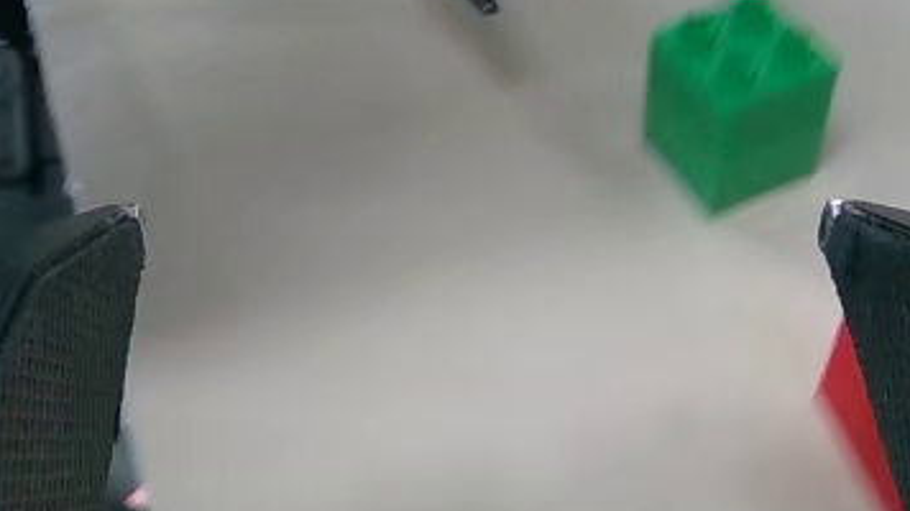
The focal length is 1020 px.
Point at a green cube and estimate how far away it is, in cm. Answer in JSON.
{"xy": [740, 93], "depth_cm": 21.7}
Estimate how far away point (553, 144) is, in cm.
25.4
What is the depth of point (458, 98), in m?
0.27
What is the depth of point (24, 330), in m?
0.07
